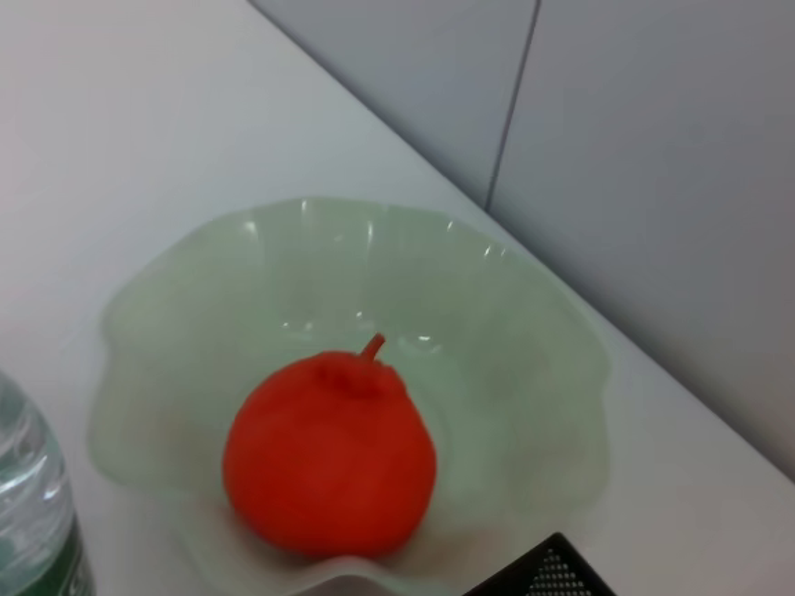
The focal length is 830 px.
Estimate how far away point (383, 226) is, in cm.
42.2
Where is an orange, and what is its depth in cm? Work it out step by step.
Pixel: (331, 453)
Edges: (282, 368), (372, 557)
Size in the image = √((372 - 282)² + (557 - 368)²) = 209 px
Real size ≈ 8.4 cm
Depth = focal length · real size / size in the image = 830 · 8.4 / 209 = 33.4 cm
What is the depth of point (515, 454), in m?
0.37
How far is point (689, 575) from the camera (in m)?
0.37
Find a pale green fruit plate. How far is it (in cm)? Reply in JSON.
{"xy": [522, 346], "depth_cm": 39.3}
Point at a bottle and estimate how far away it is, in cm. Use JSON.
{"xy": [18, 553], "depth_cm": 22.6}
